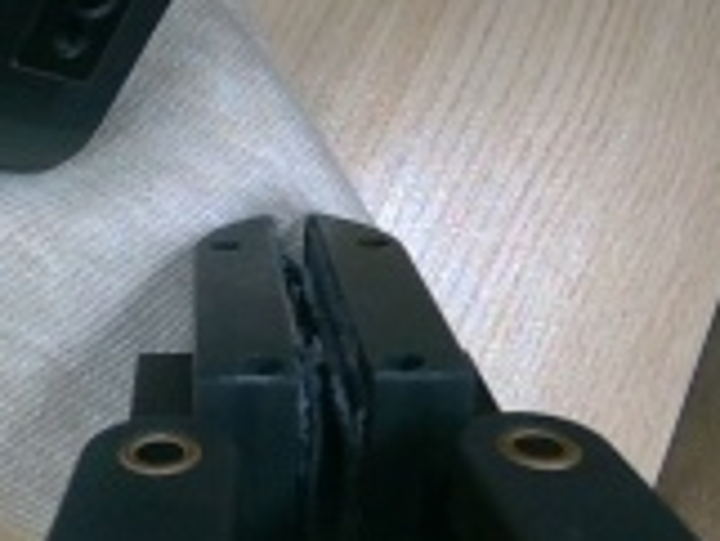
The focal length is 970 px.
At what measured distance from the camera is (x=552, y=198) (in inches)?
5.54

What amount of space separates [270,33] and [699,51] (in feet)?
0.222

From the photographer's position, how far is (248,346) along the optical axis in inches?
2.60

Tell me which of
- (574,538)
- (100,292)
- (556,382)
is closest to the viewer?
(574,538)

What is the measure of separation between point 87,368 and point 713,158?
104mm

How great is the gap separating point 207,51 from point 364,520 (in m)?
0.052

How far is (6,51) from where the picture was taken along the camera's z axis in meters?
0.083

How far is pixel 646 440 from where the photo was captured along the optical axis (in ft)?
0.459

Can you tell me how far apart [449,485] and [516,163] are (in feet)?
0.268

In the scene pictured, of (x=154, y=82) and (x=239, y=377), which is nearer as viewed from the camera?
(x=239, y=377)

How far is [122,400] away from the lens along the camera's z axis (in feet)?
0.291

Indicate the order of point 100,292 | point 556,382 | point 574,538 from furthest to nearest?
point 556,382 → point 100,292 → point 574,538

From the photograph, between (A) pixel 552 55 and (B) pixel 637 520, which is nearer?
(B) pixel 637 520

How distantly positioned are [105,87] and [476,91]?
6.7cm

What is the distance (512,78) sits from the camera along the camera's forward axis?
0.141 meters

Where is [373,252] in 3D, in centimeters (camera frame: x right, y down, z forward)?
(0.1, -0.1, 8.4)

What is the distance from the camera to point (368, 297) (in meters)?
0.075

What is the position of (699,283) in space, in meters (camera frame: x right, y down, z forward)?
(0.048, 0.002, 0.148)

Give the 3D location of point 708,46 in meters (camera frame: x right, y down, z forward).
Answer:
(0.051, -0.033, 0.156)

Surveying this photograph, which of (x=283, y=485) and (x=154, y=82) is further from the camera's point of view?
(x=154, y=82)

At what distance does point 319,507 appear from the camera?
0.068 metres

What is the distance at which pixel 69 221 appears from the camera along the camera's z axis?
3.41 inches
